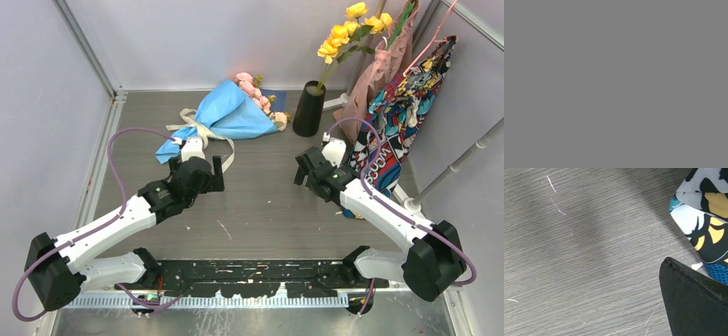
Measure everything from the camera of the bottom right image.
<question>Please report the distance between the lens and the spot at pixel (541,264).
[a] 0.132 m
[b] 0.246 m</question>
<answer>[b]</answer>
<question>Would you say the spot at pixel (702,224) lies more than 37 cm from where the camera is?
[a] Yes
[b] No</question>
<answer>[b]</answer>
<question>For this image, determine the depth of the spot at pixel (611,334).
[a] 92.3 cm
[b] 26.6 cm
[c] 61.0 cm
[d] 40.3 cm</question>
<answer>[b]</answer>
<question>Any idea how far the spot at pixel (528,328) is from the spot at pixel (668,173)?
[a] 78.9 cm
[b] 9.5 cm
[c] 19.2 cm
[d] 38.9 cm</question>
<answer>[c]</answer>
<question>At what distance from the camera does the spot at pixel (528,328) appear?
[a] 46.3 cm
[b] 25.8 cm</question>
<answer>[b]</answer>
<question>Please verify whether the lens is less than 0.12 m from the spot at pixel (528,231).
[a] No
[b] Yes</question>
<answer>[a]</answer>
